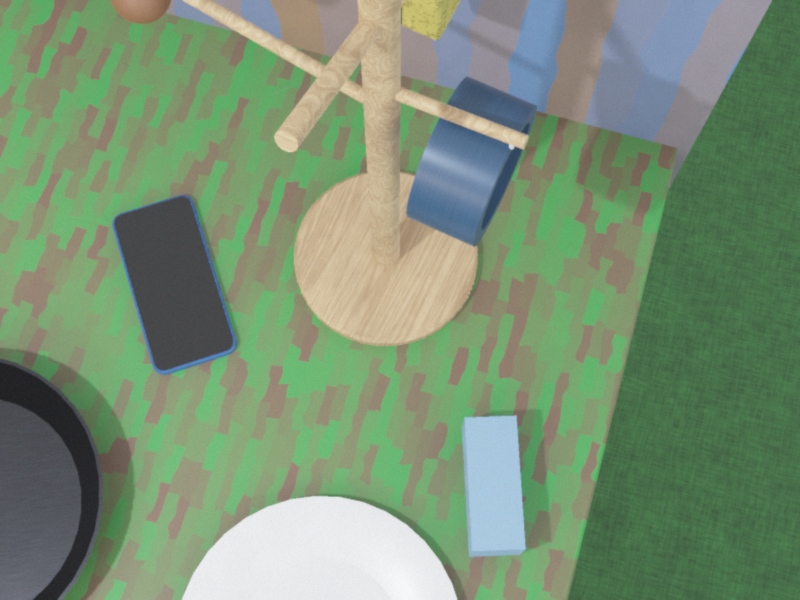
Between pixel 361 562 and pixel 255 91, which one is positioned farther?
pixel 255 91

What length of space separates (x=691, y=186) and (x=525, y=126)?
4.221 feet

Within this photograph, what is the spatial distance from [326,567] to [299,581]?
2.4 centimetres

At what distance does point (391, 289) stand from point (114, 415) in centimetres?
25.5

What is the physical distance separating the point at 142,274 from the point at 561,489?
0.40 m

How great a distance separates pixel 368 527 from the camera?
1.00m

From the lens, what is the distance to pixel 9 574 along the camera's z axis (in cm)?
100.0

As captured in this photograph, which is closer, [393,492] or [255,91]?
[393,492]

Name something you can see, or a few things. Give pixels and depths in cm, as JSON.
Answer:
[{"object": "phone", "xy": [174, 285], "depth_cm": 106.8}, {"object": "block", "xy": [493, 486], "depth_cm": 98.3}]

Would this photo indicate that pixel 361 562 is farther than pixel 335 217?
No

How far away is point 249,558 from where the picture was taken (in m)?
1.00

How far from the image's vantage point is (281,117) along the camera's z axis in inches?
44.23

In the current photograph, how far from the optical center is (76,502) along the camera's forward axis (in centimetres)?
101.7

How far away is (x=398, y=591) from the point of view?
0.99 metres

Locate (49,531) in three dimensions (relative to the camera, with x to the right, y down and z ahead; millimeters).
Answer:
(-283, 187, 1010)

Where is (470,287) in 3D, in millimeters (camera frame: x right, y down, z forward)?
(60, -11, 1064)

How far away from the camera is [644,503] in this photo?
1.89m

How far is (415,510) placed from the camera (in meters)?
1.02
